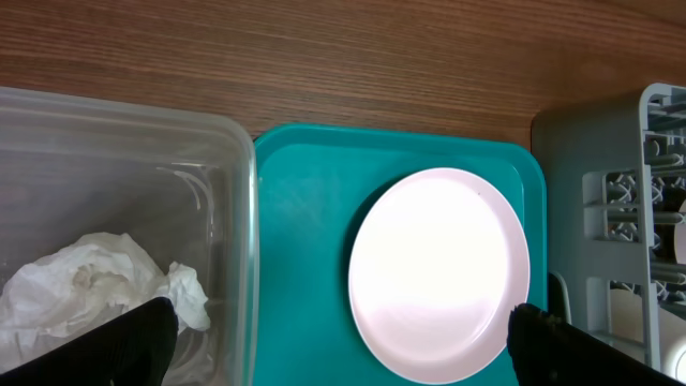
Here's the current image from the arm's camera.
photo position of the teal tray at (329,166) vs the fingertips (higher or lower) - higher
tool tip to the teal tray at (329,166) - 21.0 cm
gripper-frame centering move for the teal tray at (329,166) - left by 1.2 cm, down by 3.8 cm
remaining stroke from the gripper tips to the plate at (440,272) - 18.9 cm
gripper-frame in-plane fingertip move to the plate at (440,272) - right by 9.0 cm, down by 13.7 cm
